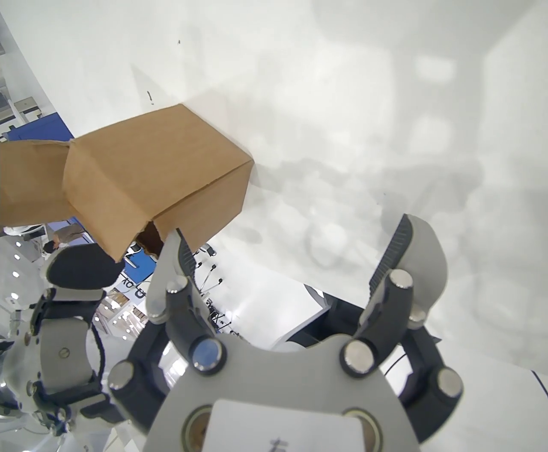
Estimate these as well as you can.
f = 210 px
> Looking at this photo, would you say the point at x=423, y=65 is nearer to the camera than the point at x=427, y=200? Answer yes or no.
yes
> Measure how far the point at x=426, y=287 and the point at x=423, y=65 are from each other. In centimetres, please. Roughly is fine. Spell it out.
eight centimetres
> Give me the depth of the point at x=398, y=205. In centimetres, please. Roughly is fine. Spell it out.
eleven centimetres
> Quick one: depth of the point at x=426, y=287? In centimetres, please. Roughly is fine. Spell it out.
eight centimetres
> What's the distance from my viewpoint to the point at x=379, y=334? In centimetres, please. Roughly is fine. Spell it out.
six centimetres
> What distance separates the point at x=398, y=205 from the point at x=507, y=300? In centimetres, please. Roughly is fine. Spell it out.
eight centimetres
